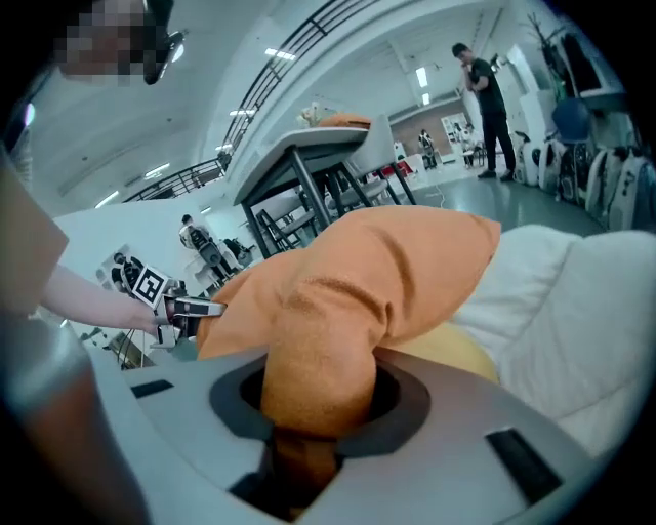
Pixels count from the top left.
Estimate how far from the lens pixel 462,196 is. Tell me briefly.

Roughly 1135 mm from the viewpoint.

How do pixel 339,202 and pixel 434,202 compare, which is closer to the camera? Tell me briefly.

Going with pixel 339,202.

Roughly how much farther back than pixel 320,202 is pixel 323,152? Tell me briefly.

Close to 114 mm.

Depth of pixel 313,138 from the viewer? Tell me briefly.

Around 472 mm.

